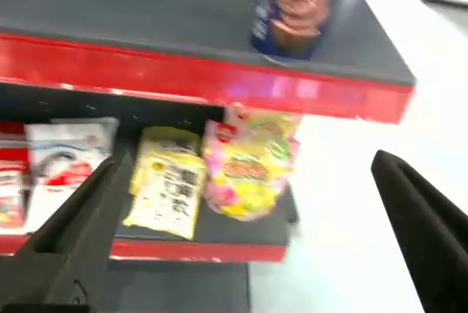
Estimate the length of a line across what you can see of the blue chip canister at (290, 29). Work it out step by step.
Actual size ≈ 6.5 cm
Edge pixels: (252, 29), (325, 29)
Size in pixels = 325 - 252 = 73 px
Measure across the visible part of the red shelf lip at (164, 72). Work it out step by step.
Actual size ≈ 4.0 cm
Edge pixels: (161, 99), (167, 54)
Size in pixels = sqrt((167 - 161)^2 + (99 - 54)^2) = 45 px
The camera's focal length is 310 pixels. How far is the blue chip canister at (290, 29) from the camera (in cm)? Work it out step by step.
Distance = focal length * actual size / size in pixels = 310 * 6.5 / 73 = 27.6 cm
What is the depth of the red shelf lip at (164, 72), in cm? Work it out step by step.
Distance = focal length * actual size / size in pixels = 310 * 4.0 / 45 = 27.6 cm
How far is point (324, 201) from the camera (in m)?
1.360
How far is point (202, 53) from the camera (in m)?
0.280
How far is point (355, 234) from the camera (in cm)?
130.6
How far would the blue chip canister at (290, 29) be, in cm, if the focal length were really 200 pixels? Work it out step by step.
Distance = focal length * actual size / size in pixels = 200 * 6.5 / 73 = 17.8 cm
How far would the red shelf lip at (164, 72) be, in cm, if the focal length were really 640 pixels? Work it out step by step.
Distance = focal length * actual size / size in pixels = 640 * 4.0 / 45 = 56.9 cm
